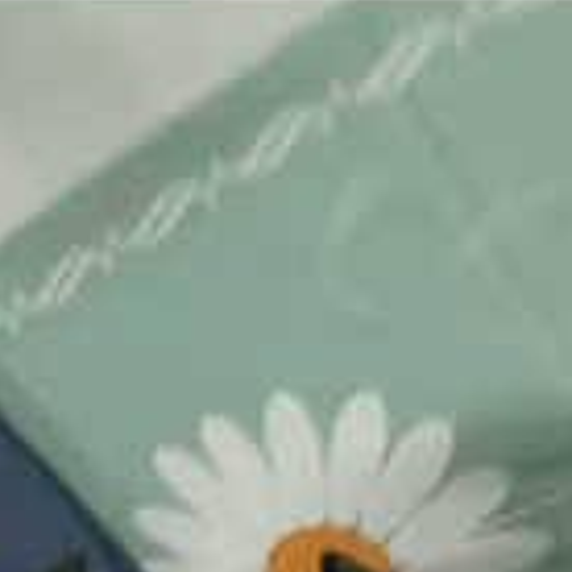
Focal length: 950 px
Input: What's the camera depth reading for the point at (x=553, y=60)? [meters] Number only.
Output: 0.241
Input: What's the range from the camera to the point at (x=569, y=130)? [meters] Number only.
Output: 0.244
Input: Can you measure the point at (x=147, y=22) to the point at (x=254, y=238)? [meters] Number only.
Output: 0.063
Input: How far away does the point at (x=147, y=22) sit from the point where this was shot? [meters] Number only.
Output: 0.258
